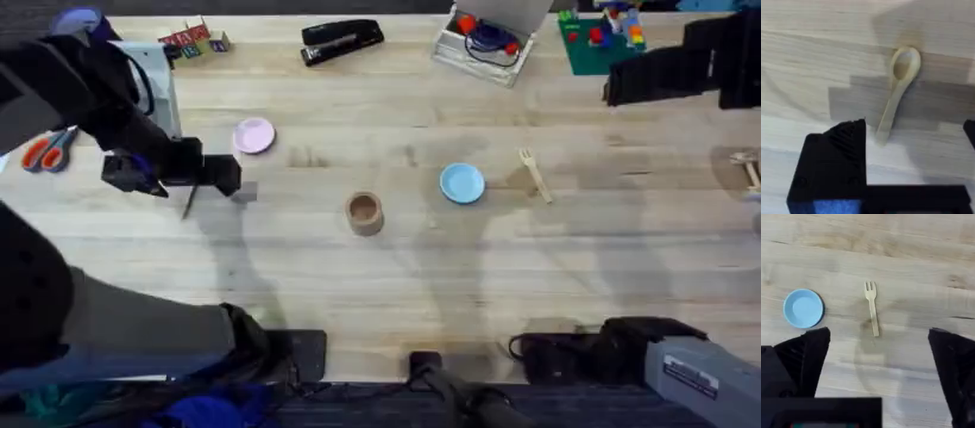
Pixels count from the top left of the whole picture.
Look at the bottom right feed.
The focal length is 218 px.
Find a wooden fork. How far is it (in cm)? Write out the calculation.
Pixel: (872, 308)
Edges: (870, 281), (873, 336)
Size in the image = sqrt((873 - 870)**2 + (336 - 281)**2) = 55 px
True size ~ 11.2 cm
Depth = focal length * true size / size in the image = 218 * 11.2 / 55 = 44.4 cm
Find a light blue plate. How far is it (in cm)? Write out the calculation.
Pixel: (804, 308)
Edges: (783, 308), (824, 308)
Size in the image = 824 - 783 = 41 px
True size ~ 8.2 cm
Depth = focal length * true size / size in the image = 218 * 8.2 / 41 = 43.6 cm
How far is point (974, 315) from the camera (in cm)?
44.4
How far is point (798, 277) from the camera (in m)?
0.441
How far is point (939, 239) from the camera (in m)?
0.442
